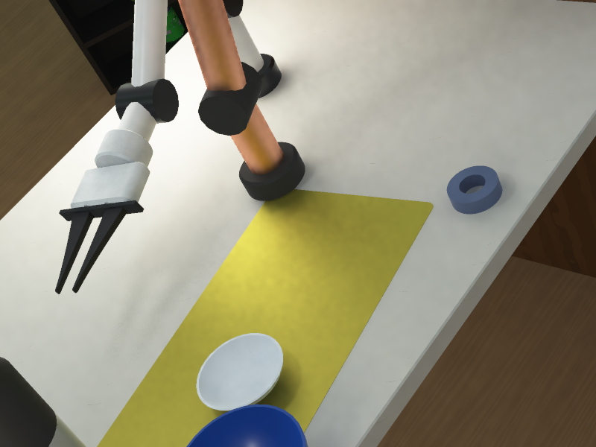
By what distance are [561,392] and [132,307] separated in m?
0.789

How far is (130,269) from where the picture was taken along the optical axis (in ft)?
4.772

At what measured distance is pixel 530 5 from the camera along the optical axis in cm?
151.5

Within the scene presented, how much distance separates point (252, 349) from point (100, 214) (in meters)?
0.264

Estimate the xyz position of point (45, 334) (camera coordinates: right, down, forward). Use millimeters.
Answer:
(-334, 147, 1427)

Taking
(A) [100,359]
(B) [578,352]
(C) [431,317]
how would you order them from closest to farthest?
(C) [431,317], (A) [100,359], (B) [578,352]

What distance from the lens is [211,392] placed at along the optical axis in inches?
47.62

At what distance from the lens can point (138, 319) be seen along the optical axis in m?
1.372

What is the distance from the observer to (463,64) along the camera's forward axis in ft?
4.858

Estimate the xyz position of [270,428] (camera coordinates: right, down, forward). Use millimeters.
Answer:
(-29, 212, 1112)

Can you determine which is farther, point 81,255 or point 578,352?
point 578,352

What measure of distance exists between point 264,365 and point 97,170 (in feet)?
1.124

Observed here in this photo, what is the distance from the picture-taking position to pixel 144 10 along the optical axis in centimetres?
140.8

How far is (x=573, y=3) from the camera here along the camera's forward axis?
1.479m

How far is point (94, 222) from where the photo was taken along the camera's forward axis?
156.8 centimetres

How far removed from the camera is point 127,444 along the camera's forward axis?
48.14 inches

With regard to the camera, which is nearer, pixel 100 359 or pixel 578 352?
pixel 100 359

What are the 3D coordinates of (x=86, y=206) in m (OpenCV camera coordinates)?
(-0.261, -0.021, 1.334)

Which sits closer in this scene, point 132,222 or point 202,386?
point 202,386

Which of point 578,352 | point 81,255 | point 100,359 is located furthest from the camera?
point 578,352

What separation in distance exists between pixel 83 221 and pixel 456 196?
1.495 ft

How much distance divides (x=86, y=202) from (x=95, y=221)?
238 millimetres

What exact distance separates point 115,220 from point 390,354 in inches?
14.77
